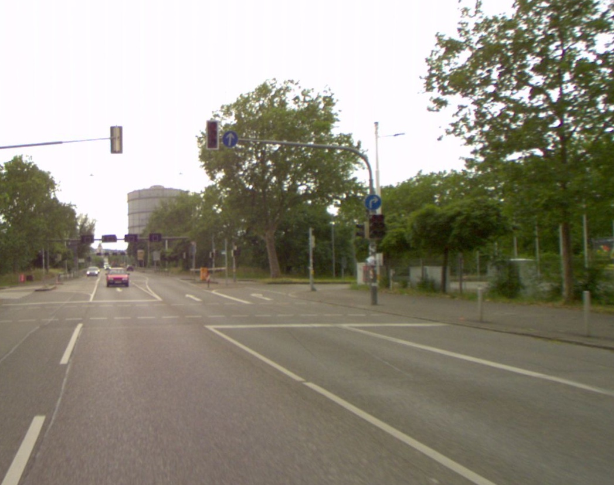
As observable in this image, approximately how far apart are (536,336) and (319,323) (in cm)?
511

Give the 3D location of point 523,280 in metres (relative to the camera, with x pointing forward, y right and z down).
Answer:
(21.63, 6.83, 1.35)

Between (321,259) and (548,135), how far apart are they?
45741 mm

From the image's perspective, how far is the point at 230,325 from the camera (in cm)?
1507

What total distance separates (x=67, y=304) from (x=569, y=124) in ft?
59.7

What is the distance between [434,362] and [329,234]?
180 feet

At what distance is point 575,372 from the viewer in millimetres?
10158

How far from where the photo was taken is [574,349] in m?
12.5

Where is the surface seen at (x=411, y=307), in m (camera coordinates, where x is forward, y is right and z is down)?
(21.51, 3.38, 2.37)

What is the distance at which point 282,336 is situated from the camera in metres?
13.1

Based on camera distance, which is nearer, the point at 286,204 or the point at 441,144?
the point at 441,144

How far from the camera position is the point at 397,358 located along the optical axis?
35.2ft

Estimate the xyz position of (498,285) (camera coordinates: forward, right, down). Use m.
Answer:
(22.19, 6.26, 1.60)

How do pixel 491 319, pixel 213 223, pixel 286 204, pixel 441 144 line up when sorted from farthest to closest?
1. pixel 213 223
2. pixel 286 204
3. pixel 441 144
4. pixel 491 319

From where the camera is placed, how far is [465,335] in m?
14.8

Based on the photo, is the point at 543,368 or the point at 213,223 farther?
the point at 213,223

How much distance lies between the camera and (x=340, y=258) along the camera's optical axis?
66.5 meters

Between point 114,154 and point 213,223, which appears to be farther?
point 213,223

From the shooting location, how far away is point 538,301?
831 inches

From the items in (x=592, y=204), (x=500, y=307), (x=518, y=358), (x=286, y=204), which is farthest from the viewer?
(x=286, y=204)

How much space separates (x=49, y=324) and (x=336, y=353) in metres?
8.22

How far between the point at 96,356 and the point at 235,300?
16432 millimetres

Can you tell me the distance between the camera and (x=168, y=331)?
13.7 m
